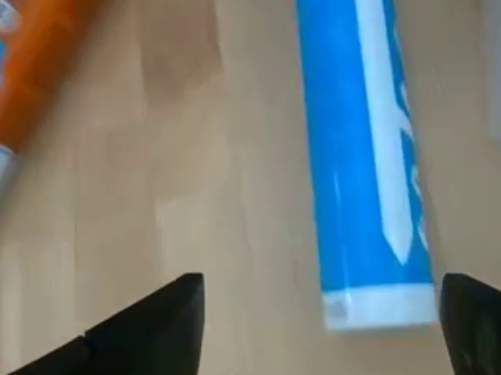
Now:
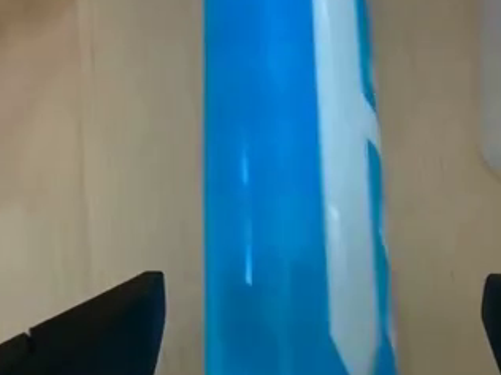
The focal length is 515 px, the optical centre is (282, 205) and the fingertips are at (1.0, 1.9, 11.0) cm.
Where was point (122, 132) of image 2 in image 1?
[258, 145]
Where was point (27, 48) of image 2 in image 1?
[195, 96]
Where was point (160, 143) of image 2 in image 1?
[282, 150]
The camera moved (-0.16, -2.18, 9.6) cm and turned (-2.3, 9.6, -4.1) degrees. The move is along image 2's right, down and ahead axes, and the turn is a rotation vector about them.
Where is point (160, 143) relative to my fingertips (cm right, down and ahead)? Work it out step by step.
Match in image 1: (282, 150)
Lens distortion: small
With the camera's turn undone = (282, 150) rotated by (2.3, -9.6, 4.1) degrees = (200, 125)
Shift in x = 200 - 160 = 40 px
Pixels from centre = 200 - 282 = -82 px
Depth = (focal length * move right - pixels from centre * move ahead) / shift = (515 * (-0.16) - (-82) * 9.6) / 40 = (-82.4 - (-787.2)) / 40 = 704.8 / 40 = 17.6 cm
Right of the camera = (x - centre x) * depth / focal length = (160 - 282) * 17.6 / 515 = -4.2 cm
Down from the camera = (y - centre y) * depth / focal length = (143 - 205) * 17.6 / 515 = -2.1 cm
Offset = (right, down, depth) - fingertips = (-4.2, -2.1, 17.6) - (1.0, 1.9, 11.0) = (-5.2, -4.0, 6.6) cm
Between the fingers? no
